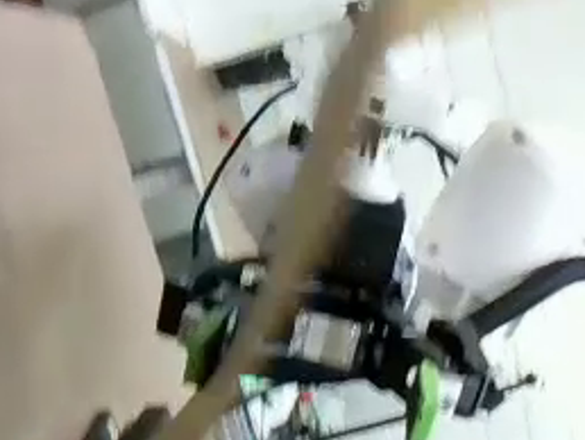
camera to point (261, 432) longer than camera to point (37, 57)? Return JSON.
Answer: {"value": true}
Depth to point (23, 327), please. Answer in inches. Return JSON.
Answer: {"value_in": 18.4}
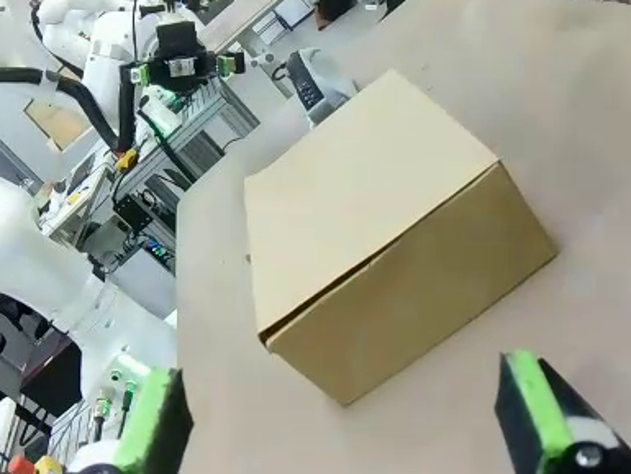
camera to point (135, 195) longer than camera to the box at (389, 228)? Return JSON.
Answer: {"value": true}
Depth to point (192, 151), please. Answer in inches. Return JSON.
Answer: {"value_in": 94.2}
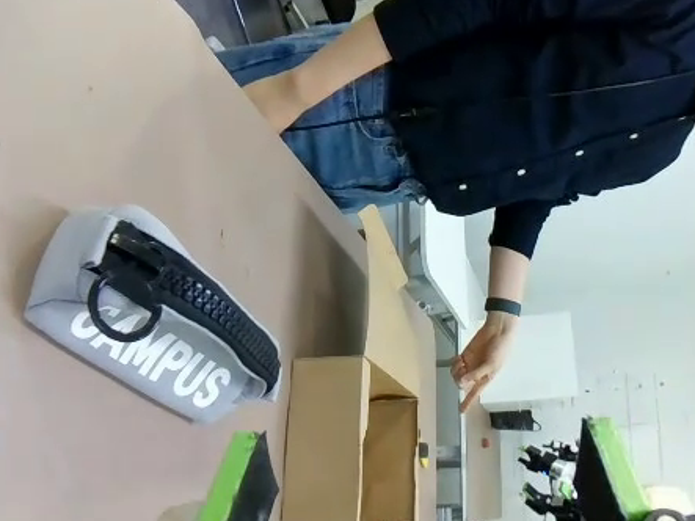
camera to the open cardboard box at (347, 426) longer than camera to point (30, 36)? Return JSON.
Answer: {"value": true}
Depth to point (680, 280), please. Answer in inches. Return JSON.
Answer: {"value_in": 126.3}
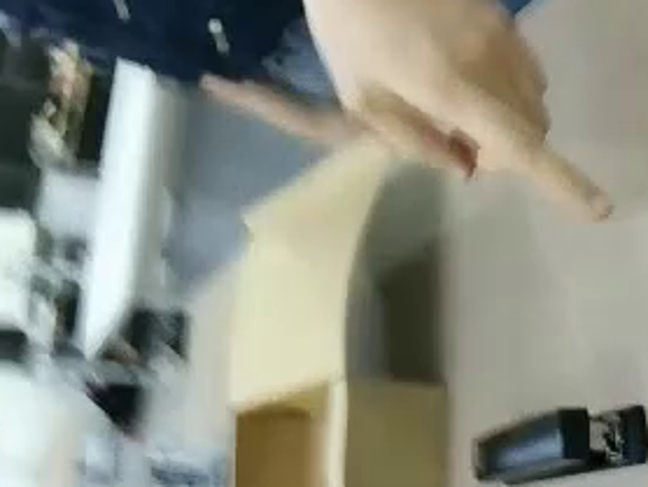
camera to the open cardboard box at (339, 469) longer than camera to point (101, 422)? Return JSON.
Answer: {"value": false}
Depth to point (57, 462), please. Answer in inches. Return JSON.
Answer: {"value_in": 102.9}
